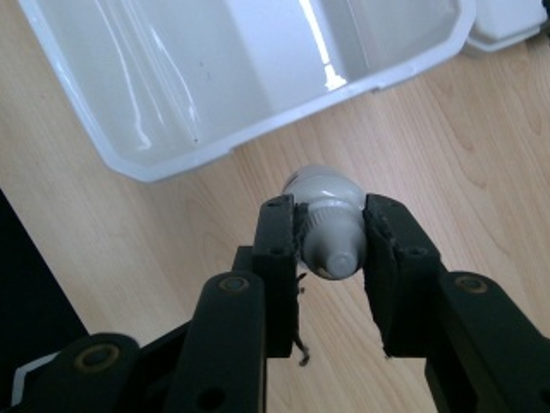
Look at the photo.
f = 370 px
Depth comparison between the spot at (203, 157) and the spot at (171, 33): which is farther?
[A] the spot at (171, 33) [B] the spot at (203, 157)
A

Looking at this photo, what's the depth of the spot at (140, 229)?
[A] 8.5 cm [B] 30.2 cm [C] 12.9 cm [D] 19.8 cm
B

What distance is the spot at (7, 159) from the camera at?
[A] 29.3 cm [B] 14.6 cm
A

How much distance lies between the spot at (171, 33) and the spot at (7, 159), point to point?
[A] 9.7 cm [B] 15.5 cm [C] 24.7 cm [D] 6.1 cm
B

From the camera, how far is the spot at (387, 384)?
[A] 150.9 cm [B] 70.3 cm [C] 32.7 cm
C

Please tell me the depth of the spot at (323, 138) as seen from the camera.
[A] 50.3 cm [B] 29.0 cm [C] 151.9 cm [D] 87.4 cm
B

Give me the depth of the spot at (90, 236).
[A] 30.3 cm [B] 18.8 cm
A

